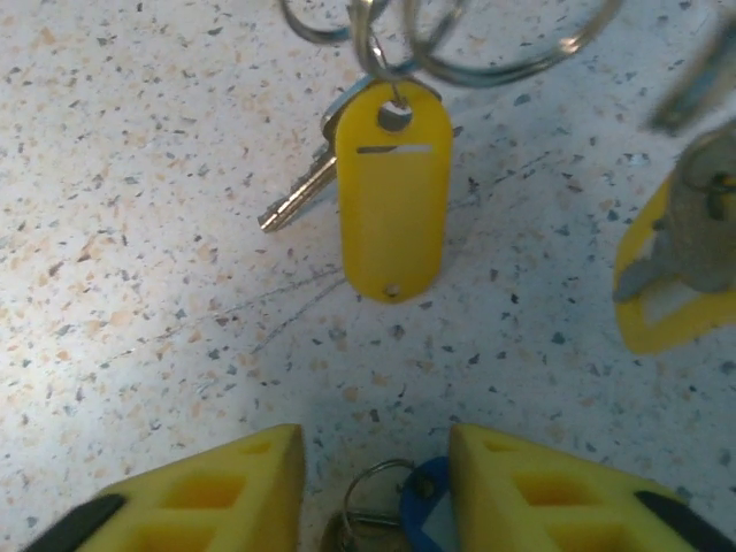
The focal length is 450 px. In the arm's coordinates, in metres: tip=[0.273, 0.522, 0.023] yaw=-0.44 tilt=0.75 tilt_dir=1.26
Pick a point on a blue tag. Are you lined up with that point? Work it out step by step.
Blue tag: pixel (428, 520)
Going straight down, the gripper lands at: (379, 445)
Offset right in the picture ≈ 0.010 m
Offset up in the picture ≈ -0.015 m
Picture right, in the arm's axes = (cos(yaw), sin(yaw)) = (cos(-0.44), sin(-0.44)) = (0.905, -0.426)
Picture up, in the arm's axes = (-sin(yaw), cos(yaw)) = (0.426, 0.905)
Move = offset right × picture right + offset up × picture up = 0.010 × (0.905, -0.426) + (-0.015) × (0.426, 0.905) = (0.003, -0.018) m
New position = tip + move = (0.273, 0.522) + (0.003, -0.018) = (0.276, 0.504) m
Distance to move = √(0.003² + (-0.018)²) = 0.018 m
Lined up (within 0.02 m)? 0.018 < 0.02, so yes
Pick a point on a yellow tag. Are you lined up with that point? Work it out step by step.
Yellow tag: pixel (392, 173)
Going straight down, the gripper lands at: (379, 445)
Offset right in the picture ≈ 0.007 m
Offset up in the picture ≈ 0.051 m
Picture right, in the arm's axes = (cos(yaw), sin(yaw)) = (cos(-0.44), sin(-0.44)) = (0.905, -0.426)
Picture up, in the arm's axes = (-sin(yaw), cos(yaw)) = (0.426, 0.905)
Move = offset right × picture right + offset up × picture up = 0.007 × (0.905, -0.426) + 0.051 × (0.426, 0.905) = (0.028, 0.043) m
New position = tip + move = (0.273, 0.522) + (0.028, 0.043) = (0.301, 0.565) m
Distance to move = √(0.028² + 0.043²) = 0.051 m
Lined up (within 0.02 m)? 0.051 ≥ 0.02, so no
